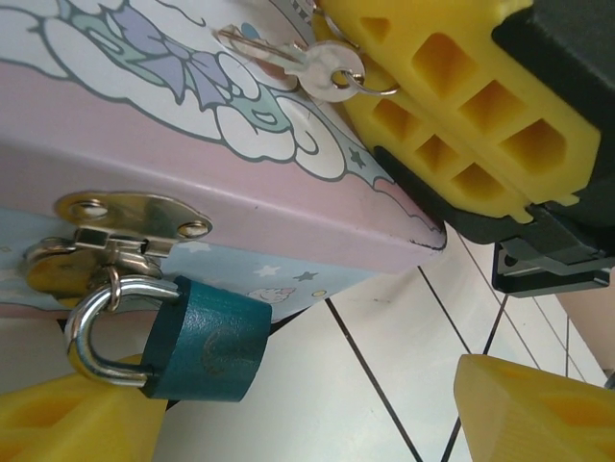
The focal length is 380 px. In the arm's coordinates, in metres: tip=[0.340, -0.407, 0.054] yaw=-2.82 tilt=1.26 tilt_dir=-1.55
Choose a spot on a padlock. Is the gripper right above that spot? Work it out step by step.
Padlock: pixel (207, 337)
Where the gripper would land: (216, 406)
Offset right in the picture ≈ -0.028 m
Offset up in the picture ≈ 0.001 m
Picture right, in the arm's axes = (cos(yaw), sin(yaw)) = (cos(-2.82), sin(-2.82)) = (-0.949, -0.316)
Picture up, in the arm's axes = (-sin(yaw), cos(yaw)) = (0.316, -0.949)
Move = offset right * picture right + offset up * picture up = -0.028 * (-0.949, -0.316) + 0.001 * (0.316, -0.949) = (0.027, 0.008) m
Goal = tip + move = (0.340, -0.407) + (0.027, 0.008) = (0.367, -0.399) m
Distance to move = sqrt(0.027^2 + 0.008^2) = 0.028 m
Lined up (within 0.02 m)? 0.028 >= 0.02, so no
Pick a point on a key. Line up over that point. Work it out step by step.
Key: pixel (288, 60)
Where the gripper would land: (216, 406)
Offset right in the picture ≈ -0.040 m (measured parallel to the ground, though from here the point appears right of the landing spot)
Offset up in the picture ≈ 0.046 m
Picture right, in the arm's axes = (cos(yaw), sin(yaw)) = (cos(-2.82), sin(-2.82)) = (-0.949, -0.316)
Picture up, in the arm's axes = (-sin(yaw), cos(yaw)) = (0.316, -0.949)
Move = offset right * picture right + offset up * picture up = -0.040 * (-0.949, -0.316) + 0.046 * (0.316, -0.949) = (0.052, -0.031) m
Goal = tip + move = (0.340, -0.407) + (0.052, -0.031) = (0.392, -0.438) m
Distance to move = sqrt(0.052^2 + (-0.031)^2) = 0.061 m
Already lined up (within 0.02 m)? 0.061 >= 0.02, so no
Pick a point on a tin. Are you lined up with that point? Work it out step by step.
Tin: pixel (240, 207)
Where the gripper would land: (216, 406)
Offset right in the picture ≈ -0.040 m (measured parallel to the ground, though from here the point appears right of the landing spot)
Offset up in the picture ≈ 0.013 m
Picture right, in the arm's axes = (cos(yaw), sin(yaw)) = (cos(-2.82), sin(-2.82)) = (-0.949, -0.316)
Picture up, in the arm's axes = (-sin(yaw), cos(yaw)) = (0.316, -0.949)
Move = offset right * picture right + offset up * picture up = -0.040 * (-0.949, -0.316) + 0.013 * (0.316, -0.949) = (0.042, 0.000) m
Goal = tip + move = (0.340, -0.407) + (0.042, 0.000) = (0.382, -0.407) m
Distance to move = sqrt(0.042^2 + 0.000^2) = 0.042 m
Lined up (within 0.02 m)? 0.042 >= 0.02, so no
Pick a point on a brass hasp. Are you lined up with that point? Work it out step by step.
Brass hasp: pixel (125, 217)
Where the gripper would land: (216, 406)
Offset right in the picture ≈ -0.055 m
Offset up in the picture ≈ 0.009 m
Picture right, in the arm's axes = (cos(yaw), sin(yaw)) = (cos(-2.82), sin(-2.82)) = (-0.949, -0.316)
Picture up, in the arm's axes = (-sin(yaw), cos(yaw)) = (0.316, -0.949)
Move = offset right * picture right + offset up * picture up = -0.055 * (-0.949, -0.316) + 0.009 * (0.316, -0.949) = (0.055, 0.009) m
Goal = tip + move = (0.340, -0.407) + (0.055, 0.009) = (0.395, -0.398) m
Distance to move = sqrt(0.055^2 + 0.009^2) = 0.056 m
Lined up (within 0.02 m)? 0.056 >= 0.02, so no
